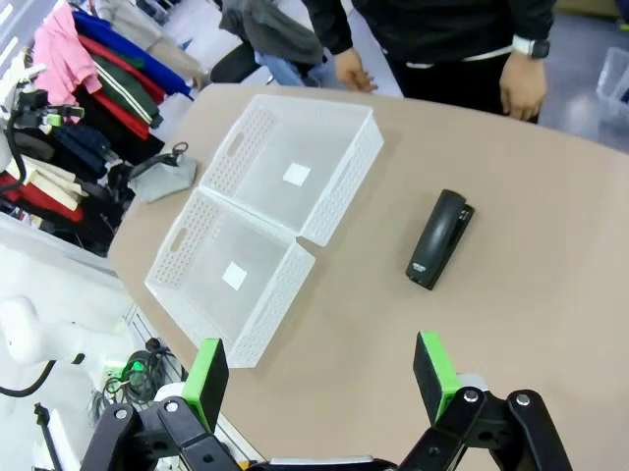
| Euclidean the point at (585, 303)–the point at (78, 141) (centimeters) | 207 |
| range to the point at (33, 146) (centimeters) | 140 |
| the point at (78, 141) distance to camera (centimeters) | 154 |
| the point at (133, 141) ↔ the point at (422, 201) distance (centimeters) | 187 |
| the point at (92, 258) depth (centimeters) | 210 |
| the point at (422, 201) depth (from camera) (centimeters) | 47 |
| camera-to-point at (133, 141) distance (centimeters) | 182 |
